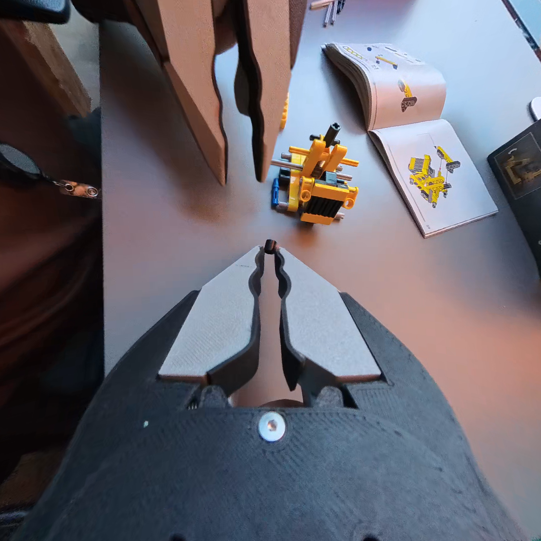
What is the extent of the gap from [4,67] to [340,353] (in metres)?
0.305

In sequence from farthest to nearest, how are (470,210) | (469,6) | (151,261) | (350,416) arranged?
(469,6) → (470,210) → (151,261) → (350,416)

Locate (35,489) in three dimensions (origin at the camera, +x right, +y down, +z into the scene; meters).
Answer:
(-0.636, 0.593, 0.615)

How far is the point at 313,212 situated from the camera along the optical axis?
0.167 metres

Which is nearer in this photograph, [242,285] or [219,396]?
[219,396]

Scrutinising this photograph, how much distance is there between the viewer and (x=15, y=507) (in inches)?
6.17

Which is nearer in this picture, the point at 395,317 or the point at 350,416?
the point at 350,416

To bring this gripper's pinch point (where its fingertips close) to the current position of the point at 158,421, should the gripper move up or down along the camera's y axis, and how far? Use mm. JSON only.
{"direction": "down", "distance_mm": 50}

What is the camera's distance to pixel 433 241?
20.6cm

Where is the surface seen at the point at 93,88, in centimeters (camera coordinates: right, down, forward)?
(-79.8, -82.4, 102.7)

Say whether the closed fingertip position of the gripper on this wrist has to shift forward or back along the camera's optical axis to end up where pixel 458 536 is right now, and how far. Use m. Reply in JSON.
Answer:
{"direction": "back", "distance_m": 0.116}

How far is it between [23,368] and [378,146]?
0.392 metres

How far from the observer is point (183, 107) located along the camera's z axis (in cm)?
12.3

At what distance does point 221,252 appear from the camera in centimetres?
16.5

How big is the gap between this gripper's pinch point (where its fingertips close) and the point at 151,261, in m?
0.081

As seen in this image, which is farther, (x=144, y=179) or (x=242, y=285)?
(x=144, y=179)

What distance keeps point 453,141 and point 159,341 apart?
32.9 centimetres

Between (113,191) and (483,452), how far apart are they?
1.055 ft

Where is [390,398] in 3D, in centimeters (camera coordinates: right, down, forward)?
(3.1, 3.3, 5.9)

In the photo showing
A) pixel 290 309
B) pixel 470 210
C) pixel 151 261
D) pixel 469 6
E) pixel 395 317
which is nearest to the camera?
pixel 290 309

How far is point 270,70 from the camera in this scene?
0.423 ft

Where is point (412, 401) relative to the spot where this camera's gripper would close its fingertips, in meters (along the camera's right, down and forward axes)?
(0.037, 0.048, -0.094)

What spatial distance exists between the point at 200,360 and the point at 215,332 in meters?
0.011

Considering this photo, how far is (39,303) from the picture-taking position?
0.189 m

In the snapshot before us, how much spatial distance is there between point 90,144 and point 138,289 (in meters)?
0.241

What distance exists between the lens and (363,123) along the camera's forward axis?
9.09 inches

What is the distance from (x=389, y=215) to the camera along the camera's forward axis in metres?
0.205
